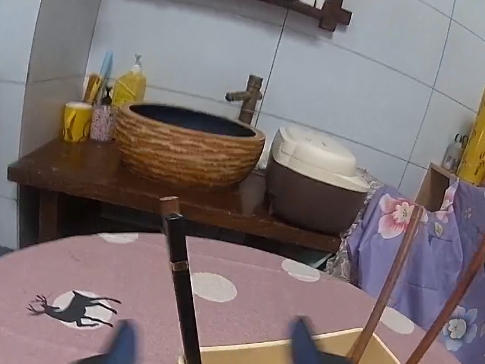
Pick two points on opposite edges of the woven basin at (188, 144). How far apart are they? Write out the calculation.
Actual size ≈ 36.7 cm
Opposite edges: (110, 130), (256, 165)
Apparent size = sqrt((256 - 110)^2 + (165 - 130)^2) = 150 px
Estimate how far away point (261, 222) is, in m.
0.79
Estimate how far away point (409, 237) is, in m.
0.23
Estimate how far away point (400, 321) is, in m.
0.54
